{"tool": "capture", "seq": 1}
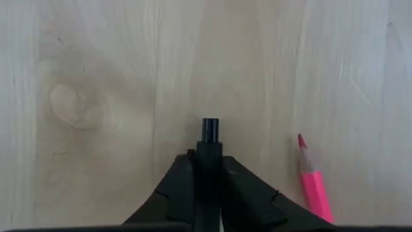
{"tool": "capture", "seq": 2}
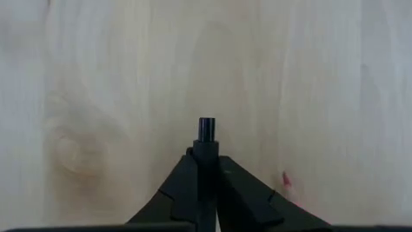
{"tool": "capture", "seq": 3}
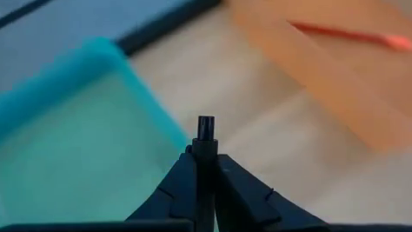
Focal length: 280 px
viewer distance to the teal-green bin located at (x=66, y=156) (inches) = 10.9
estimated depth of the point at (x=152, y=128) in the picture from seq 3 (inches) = 11.4
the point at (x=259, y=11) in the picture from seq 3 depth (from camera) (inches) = 11.5
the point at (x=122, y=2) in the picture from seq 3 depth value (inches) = 51.7
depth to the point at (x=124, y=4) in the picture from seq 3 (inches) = 51.4
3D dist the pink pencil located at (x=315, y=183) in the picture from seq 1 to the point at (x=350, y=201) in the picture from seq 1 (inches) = 0.6
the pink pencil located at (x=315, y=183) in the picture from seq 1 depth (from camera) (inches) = 4.4
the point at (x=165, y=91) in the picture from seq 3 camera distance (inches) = 12.2
